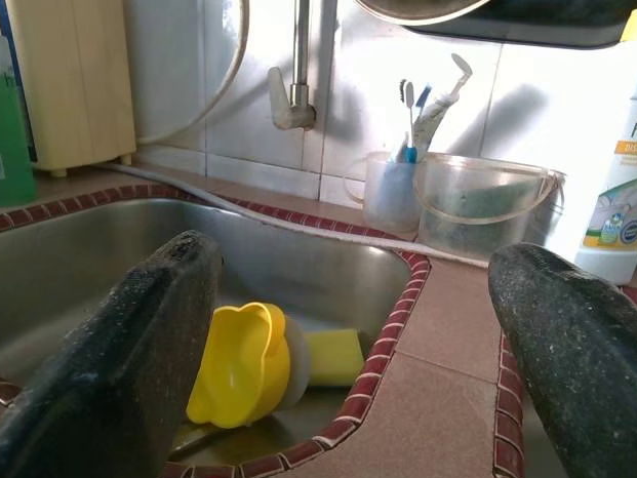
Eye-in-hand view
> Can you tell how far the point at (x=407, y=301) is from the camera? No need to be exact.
33 cm
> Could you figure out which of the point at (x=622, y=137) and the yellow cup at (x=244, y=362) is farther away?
The yellow cup at (x=244, y=362)
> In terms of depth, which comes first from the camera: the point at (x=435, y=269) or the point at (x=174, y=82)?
The point at (x=435, y=269)
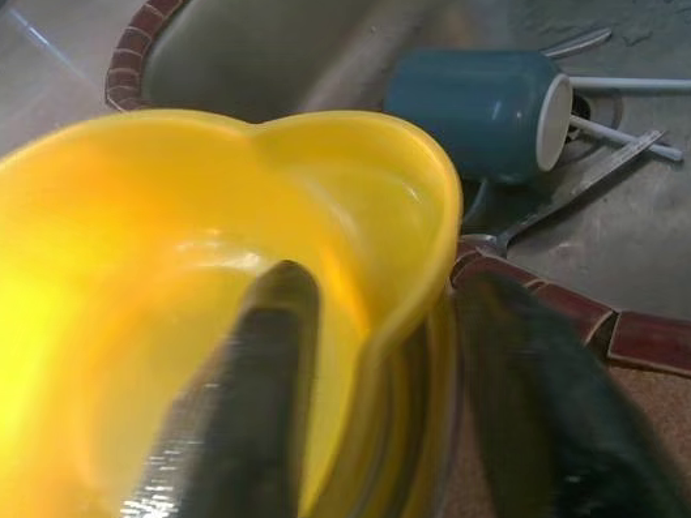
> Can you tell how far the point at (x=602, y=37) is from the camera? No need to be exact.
35 cm
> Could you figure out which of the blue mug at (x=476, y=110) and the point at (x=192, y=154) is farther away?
The blue mug at (x=476, y=110)
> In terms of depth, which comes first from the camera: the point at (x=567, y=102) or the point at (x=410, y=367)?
The point at (x=410, y=367)
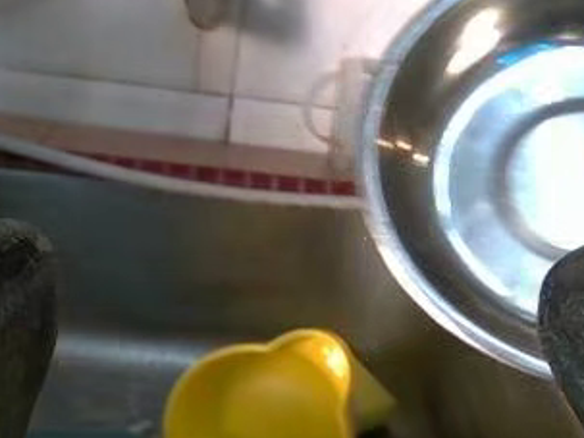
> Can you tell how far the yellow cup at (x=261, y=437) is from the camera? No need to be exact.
46 cm
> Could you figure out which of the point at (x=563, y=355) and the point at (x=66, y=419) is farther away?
The point at (x=66, y=419)
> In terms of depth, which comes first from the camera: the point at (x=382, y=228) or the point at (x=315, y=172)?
The point at (x=382, y=228)
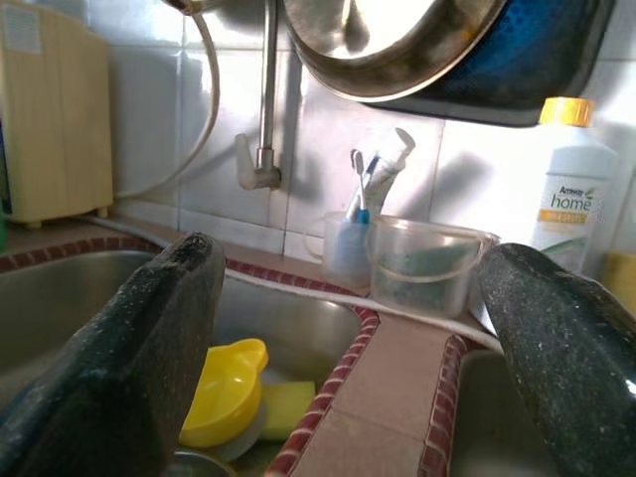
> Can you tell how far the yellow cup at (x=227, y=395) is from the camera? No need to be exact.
41 cm
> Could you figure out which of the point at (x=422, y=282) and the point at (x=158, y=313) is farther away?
The point at (x=422, y=282)
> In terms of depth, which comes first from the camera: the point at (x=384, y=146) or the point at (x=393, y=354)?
The point at (x=393, y=354)
